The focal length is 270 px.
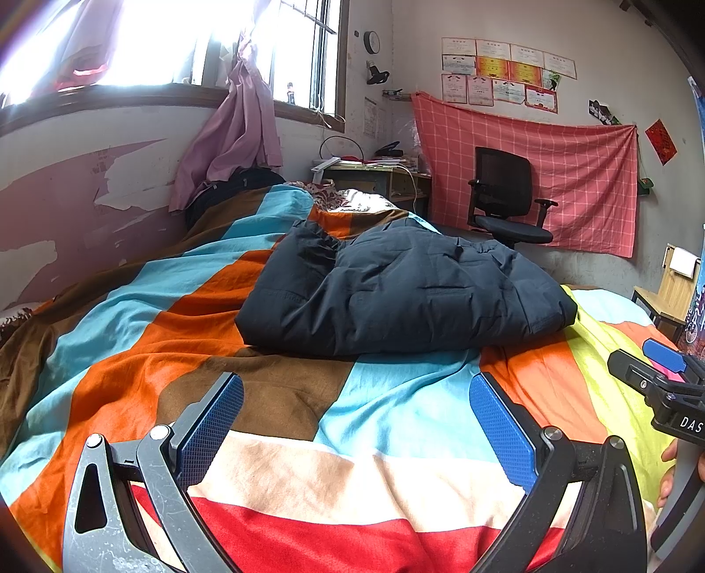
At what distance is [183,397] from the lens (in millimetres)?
213

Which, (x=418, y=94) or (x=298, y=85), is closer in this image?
(x=298, y=85)

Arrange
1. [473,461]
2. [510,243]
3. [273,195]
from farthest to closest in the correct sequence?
[510,243], [273,195], [473,461]

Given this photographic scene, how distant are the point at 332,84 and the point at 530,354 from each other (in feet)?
5.018

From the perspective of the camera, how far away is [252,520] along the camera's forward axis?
0.132 m

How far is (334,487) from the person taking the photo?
18.0 cm

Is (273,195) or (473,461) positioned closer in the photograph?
(473,461)

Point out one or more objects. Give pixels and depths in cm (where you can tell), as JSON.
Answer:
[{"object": "wooden chair", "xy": [670, 291]}, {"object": "dark navy padded jacket", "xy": [397, 291], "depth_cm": 34.8}]

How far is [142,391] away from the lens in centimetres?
21.3

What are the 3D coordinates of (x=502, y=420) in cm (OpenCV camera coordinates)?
(5.1, 4.3, 7.6)

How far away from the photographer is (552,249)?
5.418ft

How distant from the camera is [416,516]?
6.29 inches

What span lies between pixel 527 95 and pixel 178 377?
96.55 inches

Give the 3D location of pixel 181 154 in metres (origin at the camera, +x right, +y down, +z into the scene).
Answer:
(-0.498, -0.409, 0.583)

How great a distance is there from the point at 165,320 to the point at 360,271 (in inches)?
11.72

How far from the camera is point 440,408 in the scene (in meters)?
0.288

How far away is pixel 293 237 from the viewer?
429 millimetres

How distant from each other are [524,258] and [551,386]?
0.264 meters
